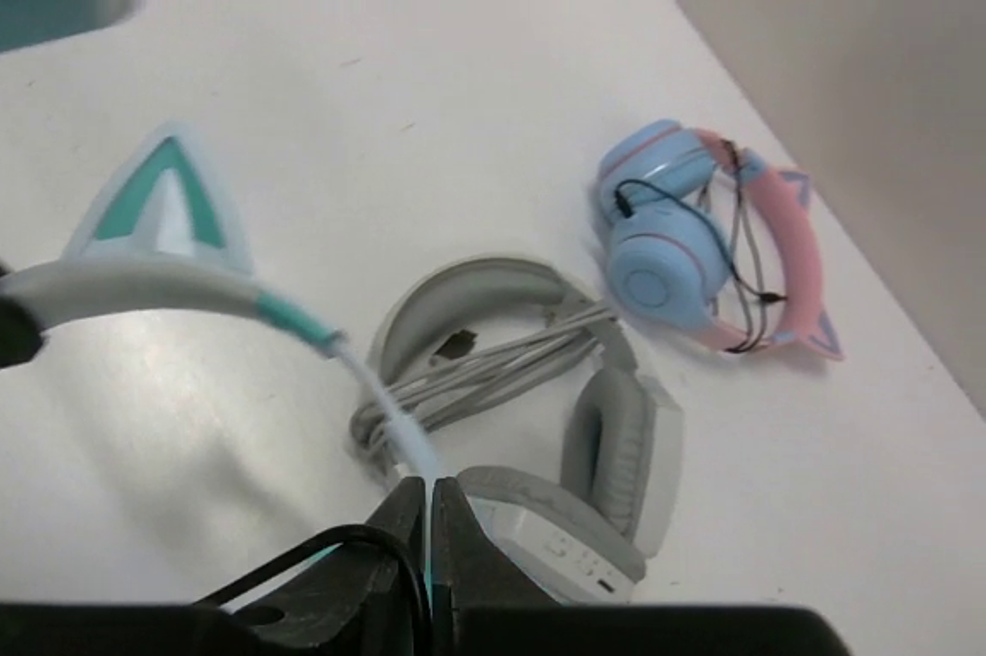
Give me the width of the blue earcup at (x=665, y=269), please. In cm, please.
Best guess: 8.3 cm.
How much distance separates the camera from the blue earcup at (x=665, y=269)? In cm, please.
The camera is 44.5 cm from the blue earcup at (x=665, y=269).
